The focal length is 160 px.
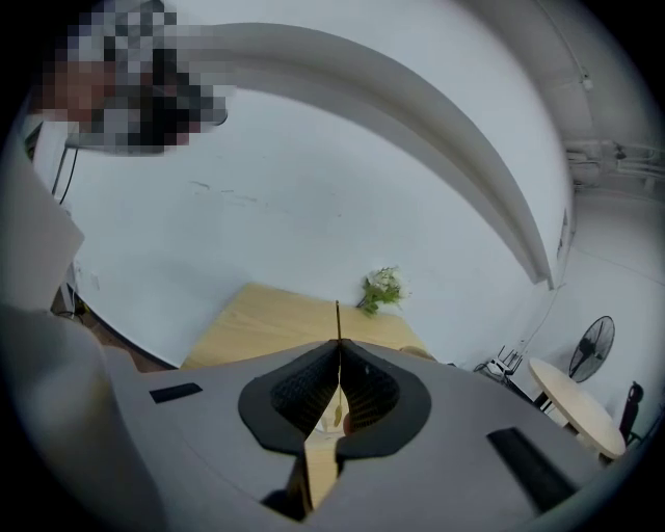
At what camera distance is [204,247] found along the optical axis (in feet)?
1.417

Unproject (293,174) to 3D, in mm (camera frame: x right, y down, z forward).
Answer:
(-120, -266, 424)

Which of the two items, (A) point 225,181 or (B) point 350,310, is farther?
(B) point 350,310

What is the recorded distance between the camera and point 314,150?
0.412 m

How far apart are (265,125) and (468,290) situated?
1146mm

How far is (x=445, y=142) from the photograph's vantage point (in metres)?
0.449

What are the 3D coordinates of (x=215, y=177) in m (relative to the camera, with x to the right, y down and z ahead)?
(-0.364, -0.266, 0.381)

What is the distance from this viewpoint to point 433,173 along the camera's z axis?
1.611 ft

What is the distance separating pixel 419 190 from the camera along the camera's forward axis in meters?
0.501

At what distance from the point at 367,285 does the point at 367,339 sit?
197mm

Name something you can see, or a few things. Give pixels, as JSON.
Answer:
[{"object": "cup", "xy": [330, 418]}, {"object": "thin spoon handle", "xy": [338, 316]}]

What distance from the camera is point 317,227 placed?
0.482 meters

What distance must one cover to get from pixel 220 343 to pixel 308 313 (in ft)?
0.828

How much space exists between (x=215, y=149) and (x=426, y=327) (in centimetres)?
113.9

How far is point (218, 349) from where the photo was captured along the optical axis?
247 millimetres

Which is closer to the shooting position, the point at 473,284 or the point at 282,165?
the point at 282,165

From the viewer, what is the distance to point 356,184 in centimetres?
46.4

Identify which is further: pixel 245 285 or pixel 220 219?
pixel 245 285
